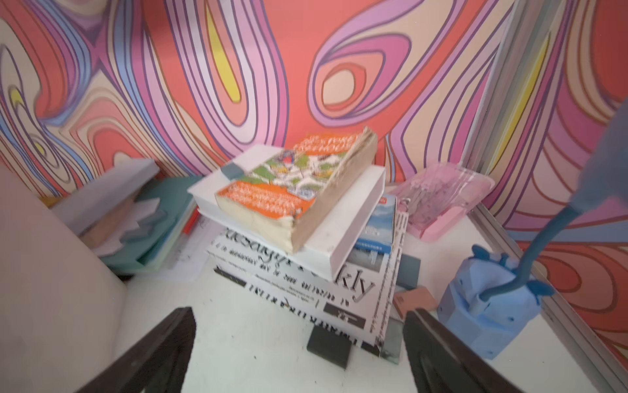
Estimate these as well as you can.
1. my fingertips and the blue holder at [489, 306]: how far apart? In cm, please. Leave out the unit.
18.2
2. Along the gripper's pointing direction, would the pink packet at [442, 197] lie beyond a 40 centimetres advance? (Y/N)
N
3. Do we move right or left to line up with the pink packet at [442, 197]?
right
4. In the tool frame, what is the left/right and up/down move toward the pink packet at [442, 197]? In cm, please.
23.8 right and 8.6 down
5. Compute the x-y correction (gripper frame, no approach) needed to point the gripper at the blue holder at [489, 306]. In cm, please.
15.4 right and 7.1 down
